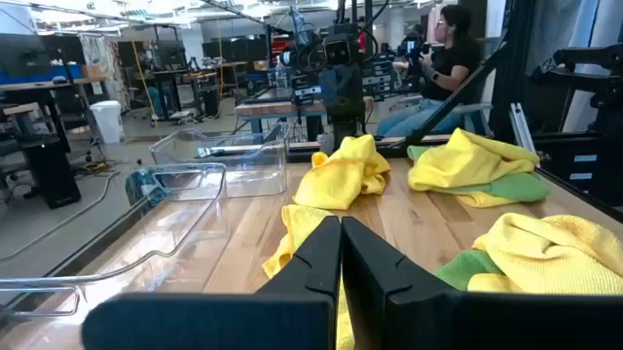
Q1. Quick check: is the end effector to the right of the yellow towel at [343, 176]?
a: Yes b: No
A1. b: No

Q2. Which direction, right or left, gets the yellow towel at [343, 176] over to the green towel at [472, 262]?
a: left b: right
A2. b: right

Q3. To move away from the green towel at [472, 262], should the gripper go up or down in the image?
a: down b: up
A3. b: up

Q4. To bring the green towel at [472, 262] over to the yellow towel at [343, 176], does the robot need to move it down or up in the image?
a: up b: down
A4. a: up

Q5. would the yellow towel at [343, 176] travel farther from the camera or closer to it on its way to the green towel at [472, 262]?
a: farther b: closer
A5. b: closer

